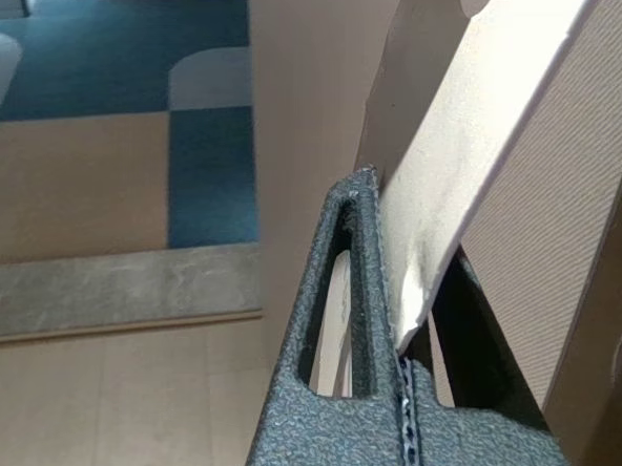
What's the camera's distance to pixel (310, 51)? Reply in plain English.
56.4 cm or so.
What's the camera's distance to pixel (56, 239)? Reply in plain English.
161.8 cm or so.
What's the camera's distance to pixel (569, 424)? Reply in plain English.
17.9 cm or so.
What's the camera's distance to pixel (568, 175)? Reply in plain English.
20.5 cm or so.
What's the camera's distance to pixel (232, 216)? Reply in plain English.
169.5 cm or so.
